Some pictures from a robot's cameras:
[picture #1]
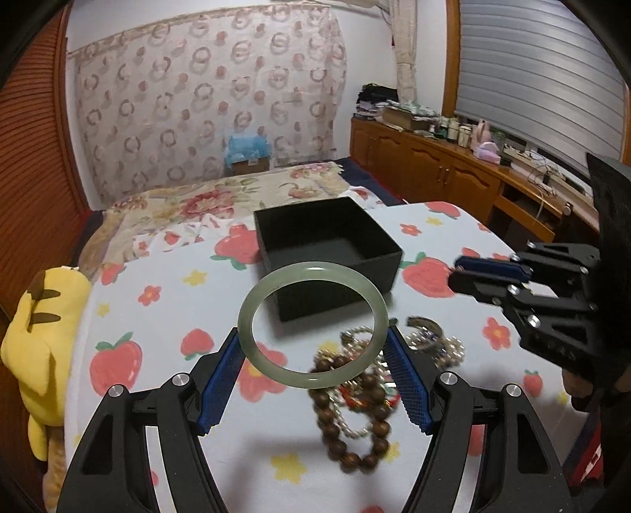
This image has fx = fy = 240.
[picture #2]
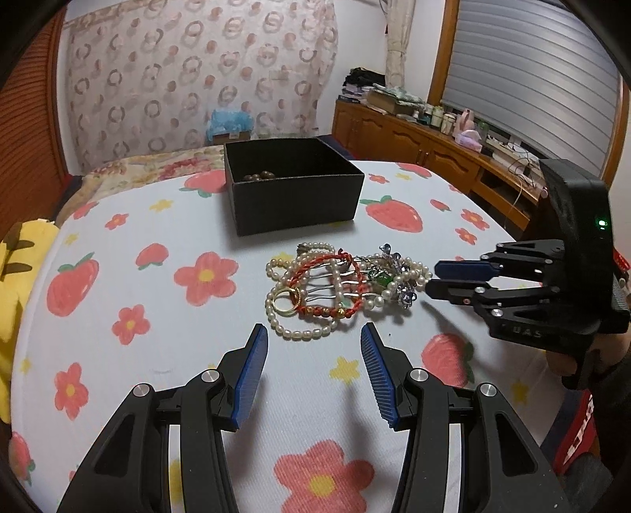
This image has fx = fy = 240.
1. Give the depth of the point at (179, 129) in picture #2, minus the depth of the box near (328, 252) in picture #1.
119.1 centimeters
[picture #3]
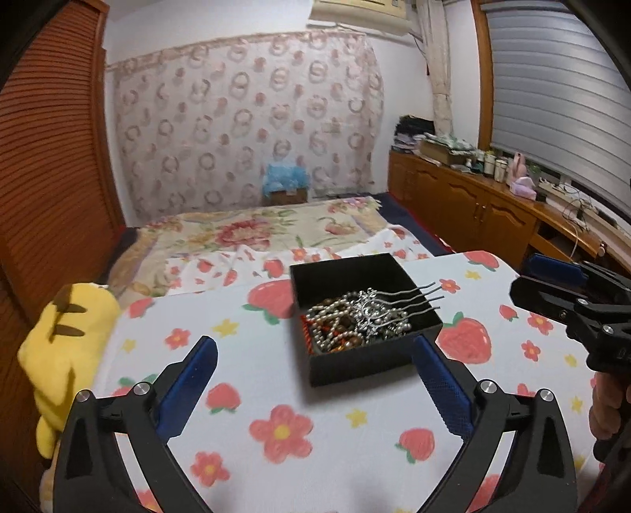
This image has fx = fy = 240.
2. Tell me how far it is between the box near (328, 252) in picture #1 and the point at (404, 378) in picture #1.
about 23.7 centimeters
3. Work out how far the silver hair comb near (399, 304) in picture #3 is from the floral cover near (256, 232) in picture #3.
about 93.2 centimeters
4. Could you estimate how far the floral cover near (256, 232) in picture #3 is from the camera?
about 110.6 centimeters
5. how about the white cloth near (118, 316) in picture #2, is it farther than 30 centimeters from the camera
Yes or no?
no
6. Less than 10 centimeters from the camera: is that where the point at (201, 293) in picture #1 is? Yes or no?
no
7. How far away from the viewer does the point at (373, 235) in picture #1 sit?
about 27.1 centimeters
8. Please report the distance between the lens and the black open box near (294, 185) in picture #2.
about 20.4 centimeters
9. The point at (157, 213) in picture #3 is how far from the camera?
about 179.2 centimeters
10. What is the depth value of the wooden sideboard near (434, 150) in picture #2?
about 121.8 centimeters
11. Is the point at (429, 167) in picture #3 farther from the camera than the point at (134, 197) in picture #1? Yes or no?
yes
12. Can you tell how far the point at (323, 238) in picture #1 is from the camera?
about 32.8 centimeters
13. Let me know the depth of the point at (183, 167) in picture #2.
about 96.3 centimeters
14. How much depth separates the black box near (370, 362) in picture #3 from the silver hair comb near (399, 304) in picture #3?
about 8.0 centimeters
